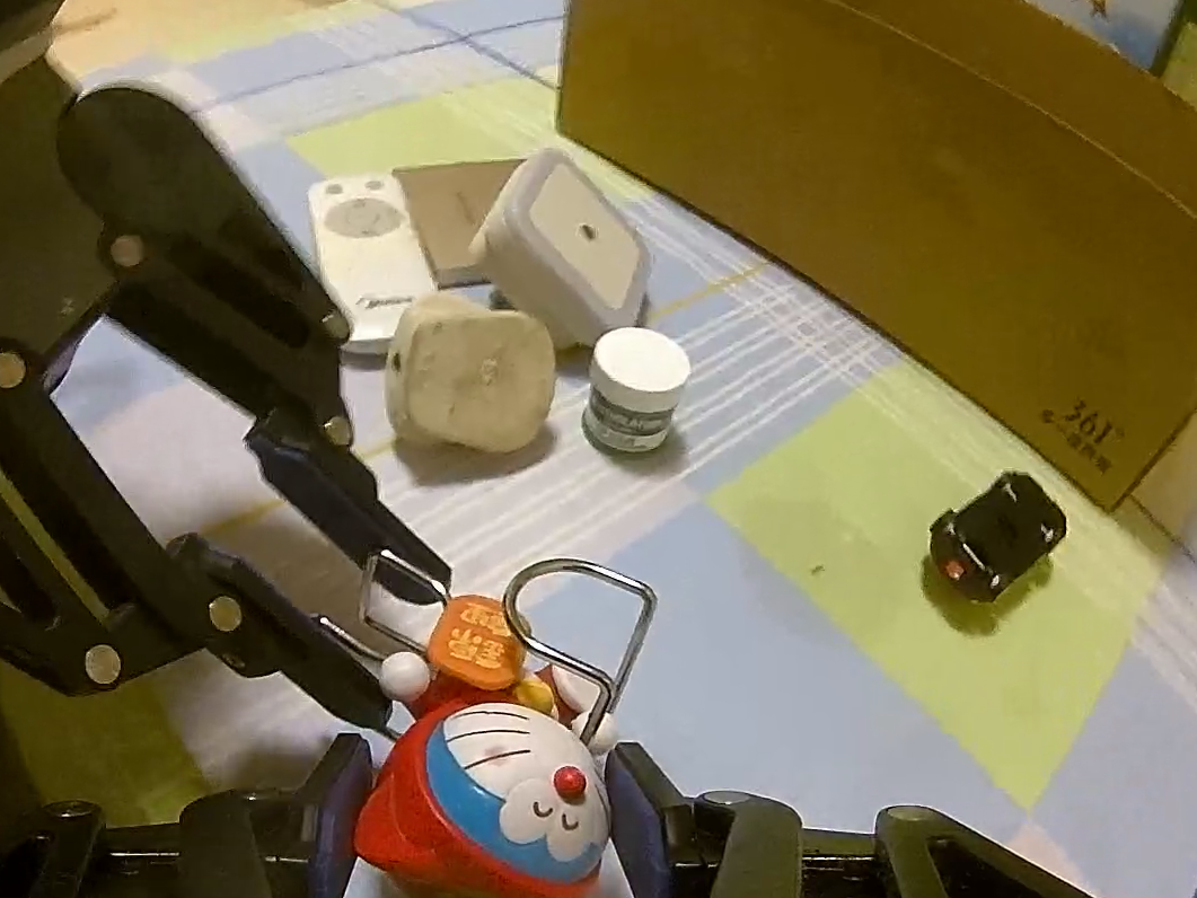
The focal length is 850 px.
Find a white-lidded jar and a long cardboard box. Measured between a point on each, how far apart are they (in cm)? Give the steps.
White-lidded jar: at (637, 369), depth ≈ 25.6 cm
Long cardboard box: at (970, 170), depth ≈ 24.9 cm
Gap across the image ≈ 15.5 cm
Depth gap = 25.6 - 24.9 = 0.7 cm
Total distance = √(gap across the image² + depth gap²) = √(15.5² + 0.7²) = 15.5 cm
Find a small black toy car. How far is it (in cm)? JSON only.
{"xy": [1001, 533], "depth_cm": 24.6}
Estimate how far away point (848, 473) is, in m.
0.28
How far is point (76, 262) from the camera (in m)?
0.14
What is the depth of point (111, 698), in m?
0.22
